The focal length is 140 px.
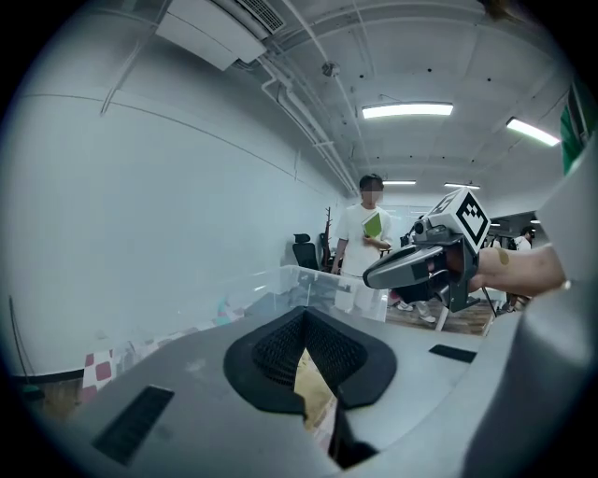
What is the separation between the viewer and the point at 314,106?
2.05 metres

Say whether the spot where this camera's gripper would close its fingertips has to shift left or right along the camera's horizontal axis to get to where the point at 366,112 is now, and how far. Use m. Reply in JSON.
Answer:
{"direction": "right", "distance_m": 0.836}

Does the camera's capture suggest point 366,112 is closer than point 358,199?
Yes

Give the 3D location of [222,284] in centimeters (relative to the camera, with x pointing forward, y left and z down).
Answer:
(38.9, 24.1, 14.3)

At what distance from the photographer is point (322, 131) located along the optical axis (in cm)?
190.9

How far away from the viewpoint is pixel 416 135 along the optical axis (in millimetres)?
2419

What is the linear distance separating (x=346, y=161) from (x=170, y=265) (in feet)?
15.43

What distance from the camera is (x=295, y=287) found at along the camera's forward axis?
640mm

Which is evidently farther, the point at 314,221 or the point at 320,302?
the point at 314,221

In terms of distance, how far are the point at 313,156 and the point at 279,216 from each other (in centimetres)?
183.0

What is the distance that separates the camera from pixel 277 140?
196.0 cm

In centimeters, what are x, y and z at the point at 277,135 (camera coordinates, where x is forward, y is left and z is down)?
(193.9, 39.0, -162.1)

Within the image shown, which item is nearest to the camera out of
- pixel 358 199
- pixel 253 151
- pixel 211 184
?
pixel 211 184

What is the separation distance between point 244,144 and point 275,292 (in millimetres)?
1761

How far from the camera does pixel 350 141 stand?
3307 mm

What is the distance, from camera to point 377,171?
447.0 cm

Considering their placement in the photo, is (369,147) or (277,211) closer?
(277,211)

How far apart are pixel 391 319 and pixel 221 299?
2408 mm

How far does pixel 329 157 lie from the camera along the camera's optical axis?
104.30 inches

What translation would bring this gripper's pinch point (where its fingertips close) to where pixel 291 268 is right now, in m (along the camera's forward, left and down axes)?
(0.546, 0.054, 0.091)

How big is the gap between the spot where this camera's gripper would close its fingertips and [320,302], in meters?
0.52

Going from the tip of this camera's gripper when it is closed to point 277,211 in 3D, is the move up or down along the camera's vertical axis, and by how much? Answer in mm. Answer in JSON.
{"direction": "up", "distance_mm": 464}

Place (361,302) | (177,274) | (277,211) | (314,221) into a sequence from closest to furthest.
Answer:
(361,302) < (177,274) < (277,211) < (314,221)

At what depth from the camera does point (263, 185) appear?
184.7 cm

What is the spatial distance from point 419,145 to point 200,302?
4.98 meters

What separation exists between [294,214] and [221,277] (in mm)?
1627

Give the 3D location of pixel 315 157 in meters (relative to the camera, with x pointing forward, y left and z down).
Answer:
(3.062, -0.322, -1.904)
